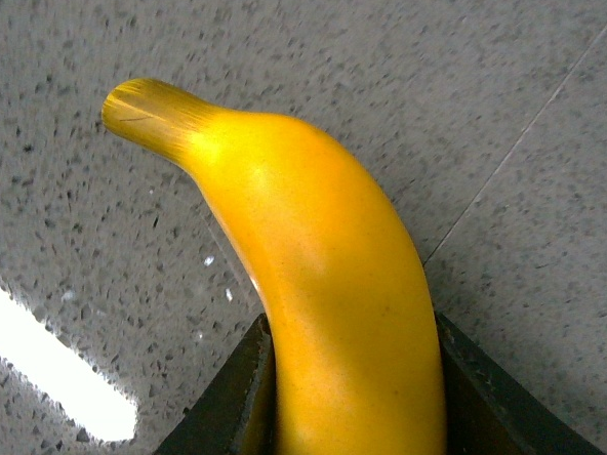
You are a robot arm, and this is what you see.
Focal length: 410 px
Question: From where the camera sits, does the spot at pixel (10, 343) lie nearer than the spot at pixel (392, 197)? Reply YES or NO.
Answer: YES

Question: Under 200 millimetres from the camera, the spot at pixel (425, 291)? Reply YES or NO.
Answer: YES

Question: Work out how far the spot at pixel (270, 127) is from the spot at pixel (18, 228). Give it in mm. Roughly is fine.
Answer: 81

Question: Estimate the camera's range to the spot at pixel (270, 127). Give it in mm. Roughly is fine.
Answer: 91

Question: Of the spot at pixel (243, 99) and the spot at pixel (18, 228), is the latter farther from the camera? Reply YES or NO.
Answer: NO

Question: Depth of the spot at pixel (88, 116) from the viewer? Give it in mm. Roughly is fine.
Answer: 126

